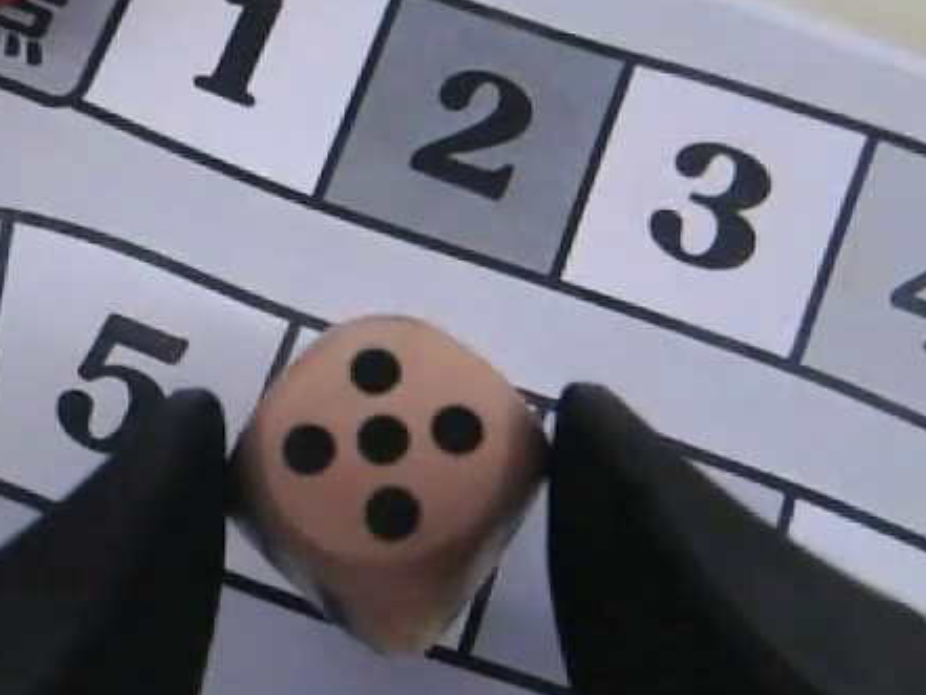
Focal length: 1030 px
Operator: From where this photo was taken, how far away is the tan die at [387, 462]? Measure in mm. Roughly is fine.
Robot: 105 millimeters
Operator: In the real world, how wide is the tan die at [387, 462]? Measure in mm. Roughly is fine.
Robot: 30 millimeters
